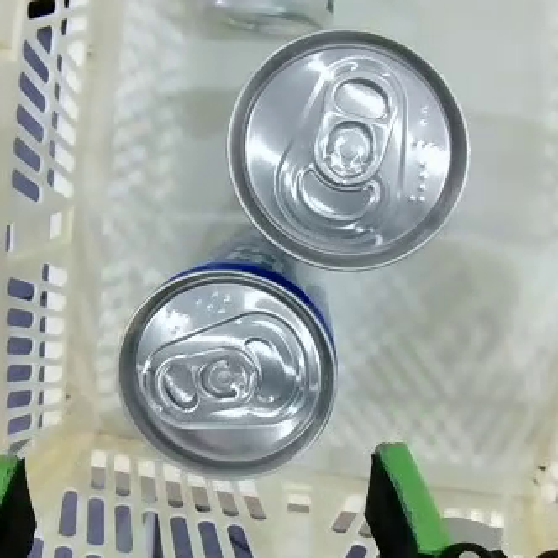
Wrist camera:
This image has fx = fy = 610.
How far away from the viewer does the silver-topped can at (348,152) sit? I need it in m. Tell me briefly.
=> The range from the camera to the silver-topped can at (348,152) is 0.124 metres.
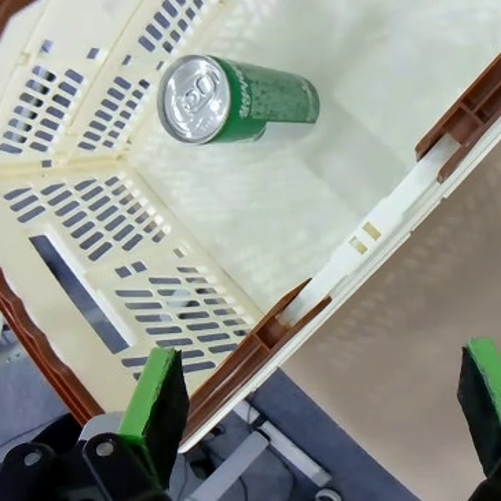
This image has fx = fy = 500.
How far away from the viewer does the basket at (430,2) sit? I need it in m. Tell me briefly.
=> The range from the camera to the basket at (430,2) is 0.338 metres.
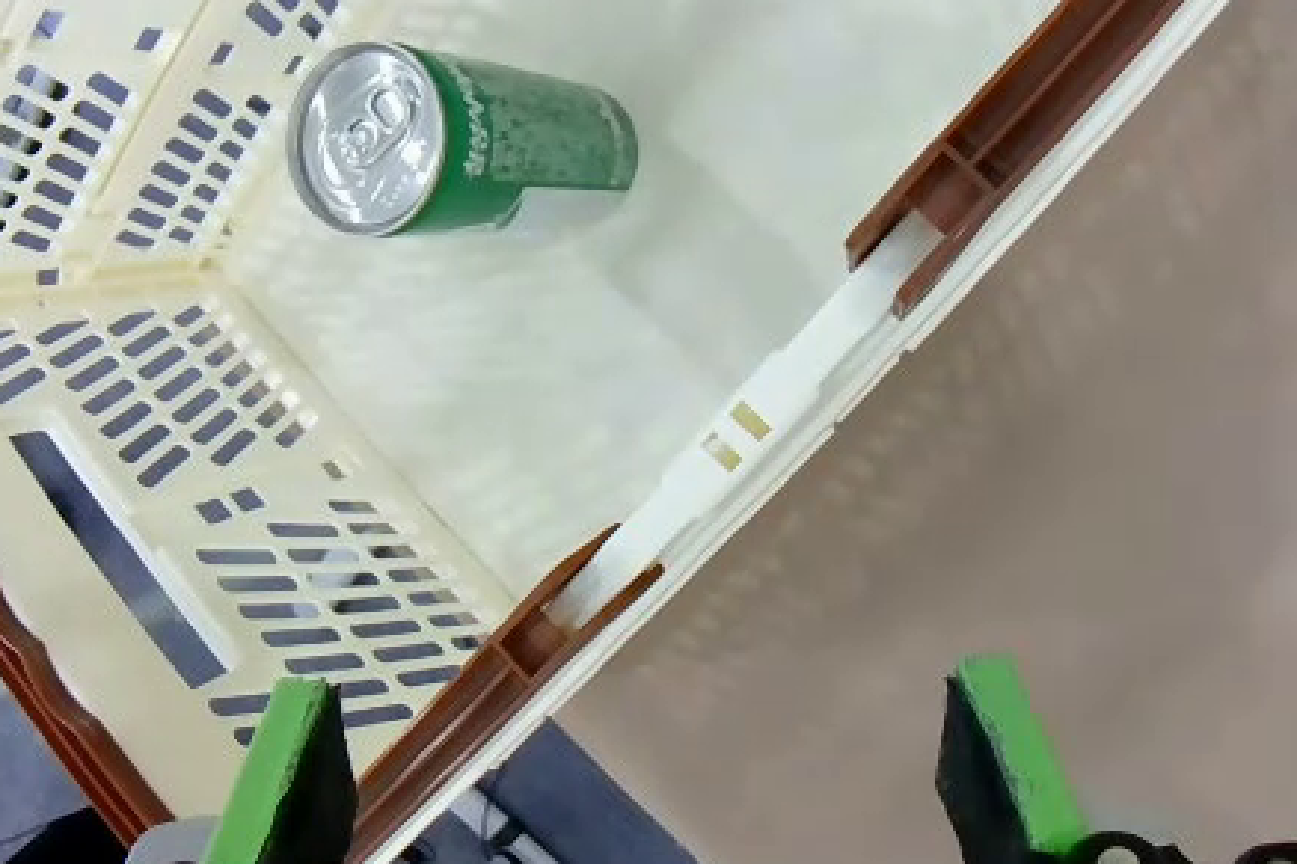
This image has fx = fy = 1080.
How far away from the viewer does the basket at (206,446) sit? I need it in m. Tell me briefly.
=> The range from the camera to the basket at (206,446) is 0.368 metres.
